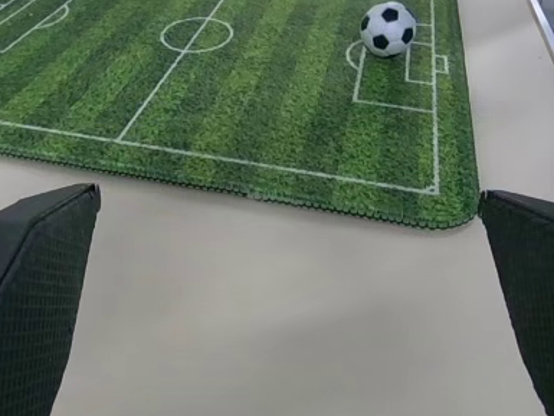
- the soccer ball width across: 2.4 centimetres.
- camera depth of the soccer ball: 23.9 centimetres.
